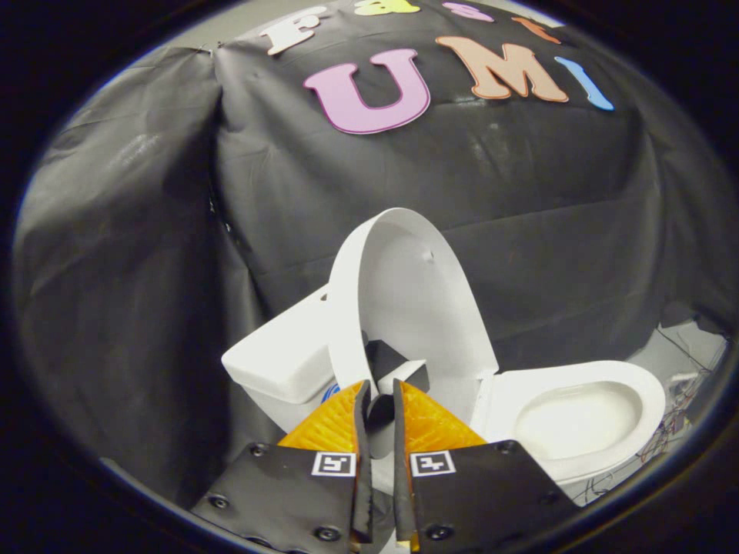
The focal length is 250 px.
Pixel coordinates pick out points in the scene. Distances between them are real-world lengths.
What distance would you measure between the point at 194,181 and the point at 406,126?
0.52 m

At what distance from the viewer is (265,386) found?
0.17 metres

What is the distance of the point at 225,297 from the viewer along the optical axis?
1.590 feet

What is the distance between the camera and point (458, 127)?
470 mm

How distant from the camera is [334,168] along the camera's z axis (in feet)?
1.80

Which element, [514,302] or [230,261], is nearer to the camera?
[230,261]

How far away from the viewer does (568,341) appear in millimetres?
600

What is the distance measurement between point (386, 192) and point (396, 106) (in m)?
0.26

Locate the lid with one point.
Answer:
[419, 300]

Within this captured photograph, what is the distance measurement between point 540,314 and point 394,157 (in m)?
0.62

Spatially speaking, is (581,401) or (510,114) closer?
(581,401)

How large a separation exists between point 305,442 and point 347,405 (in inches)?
1.39

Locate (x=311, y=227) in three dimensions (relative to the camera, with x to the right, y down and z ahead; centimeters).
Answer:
(-14.2, -13.9, 59.3)

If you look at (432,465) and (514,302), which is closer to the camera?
(432,465)

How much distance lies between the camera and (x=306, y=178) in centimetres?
56.4

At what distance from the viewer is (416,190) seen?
546 millimetres

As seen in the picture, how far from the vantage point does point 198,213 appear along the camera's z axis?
461 millimetres

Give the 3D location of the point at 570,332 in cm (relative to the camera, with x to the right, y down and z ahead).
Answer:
(63.0, 19.3, 58.9)
